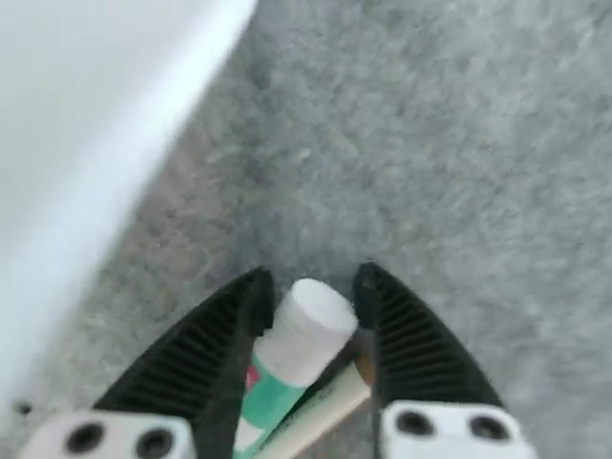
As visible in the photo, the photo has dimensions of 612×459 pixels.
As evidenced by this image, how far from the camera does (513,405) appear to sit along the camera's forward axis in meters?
0.14

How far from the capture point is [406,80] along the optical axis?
0.337ft

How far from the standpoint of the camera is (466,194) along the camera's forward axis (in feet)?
0.37

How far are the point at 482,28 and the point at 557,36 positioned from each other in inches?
0.68

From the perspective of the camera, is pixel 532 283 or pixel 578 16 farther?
pixel 532 283

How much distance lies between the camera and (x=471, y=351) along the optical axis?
130 mm

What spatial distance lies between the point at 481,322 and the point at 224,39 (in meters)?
0.10

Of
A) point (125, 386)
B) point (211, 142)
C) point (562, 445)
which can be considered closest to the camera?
point (125, 386)

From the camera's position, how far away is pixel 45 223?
0.12 meters

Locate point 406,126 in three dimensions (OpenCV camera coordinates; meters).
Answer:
(0.026, -0.024, 0.107)

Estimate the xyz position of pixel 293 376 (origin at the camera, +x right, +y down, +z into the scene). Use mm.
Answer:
(-2, 42, 120)

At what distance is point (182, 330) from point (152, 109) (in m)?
0.05

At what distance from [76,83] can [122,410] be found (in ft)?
0.25

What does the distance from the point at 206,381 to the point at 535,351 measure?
97mm

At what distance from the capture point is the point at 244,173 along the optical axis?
112 mm

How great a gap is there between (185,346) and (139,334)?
0.132 feet

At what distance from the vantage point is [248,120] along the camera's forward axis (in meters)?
0.11

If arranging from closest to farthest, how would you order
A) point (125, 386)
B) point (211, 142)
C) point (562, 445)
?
1. point (125, 386)
2. point (211, 142)
3. point (562, 445)

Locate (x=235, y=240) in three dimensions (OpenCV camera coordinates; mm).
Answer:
(-18, 5, 119)

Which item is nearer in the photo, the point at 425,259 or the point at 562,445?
the point at 425,259

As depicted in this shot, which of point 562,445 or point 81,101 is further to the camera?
point 562,445

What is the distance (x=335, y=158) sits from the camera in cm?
11.0

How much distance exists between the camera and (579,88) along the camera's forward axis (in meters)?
0.10
